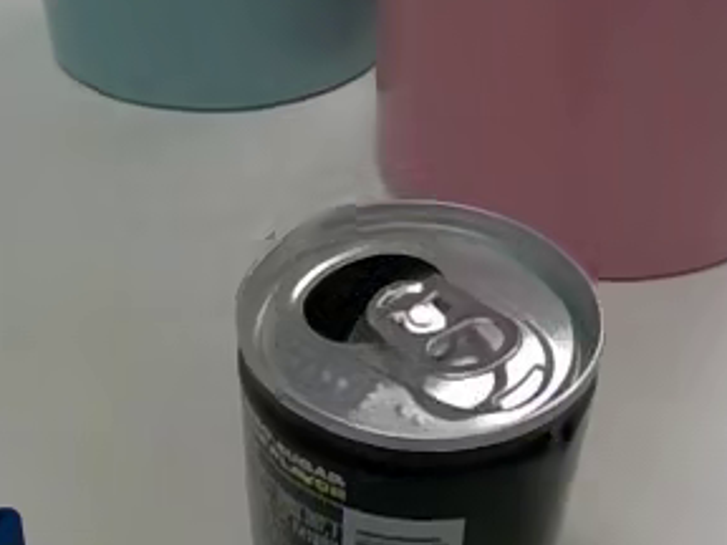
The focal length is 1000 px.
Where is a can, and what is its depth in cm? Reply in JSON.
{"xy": [412, 505], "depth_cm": 12.8}
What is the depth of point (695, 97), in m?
0.276
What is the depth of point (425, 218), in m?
0.160
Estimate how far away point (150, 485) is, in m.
0.243
